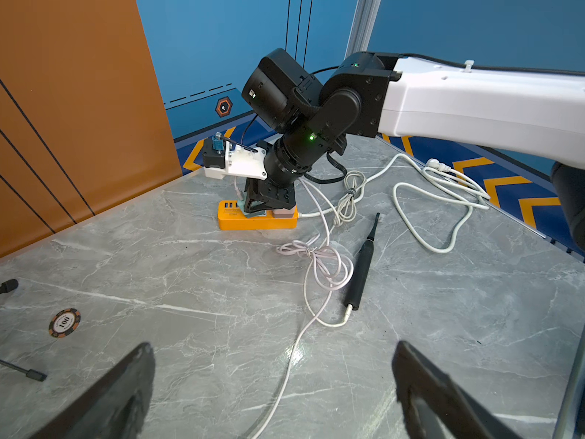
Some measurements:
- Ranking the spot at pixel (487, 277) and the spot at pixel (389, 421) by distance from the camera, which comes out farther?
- the spot at pixel (487, 277)
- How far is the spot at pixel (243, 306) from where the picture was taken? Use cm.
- 40.0 centimeters
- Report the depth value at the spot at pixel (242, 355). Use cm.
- 35.7 centimeters
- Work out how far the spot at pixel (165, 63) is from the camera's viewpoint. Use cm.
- 42.6 centimeters
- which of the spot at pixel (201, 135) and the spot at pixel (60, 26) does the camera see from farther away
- the spot at pixel (201, 135)
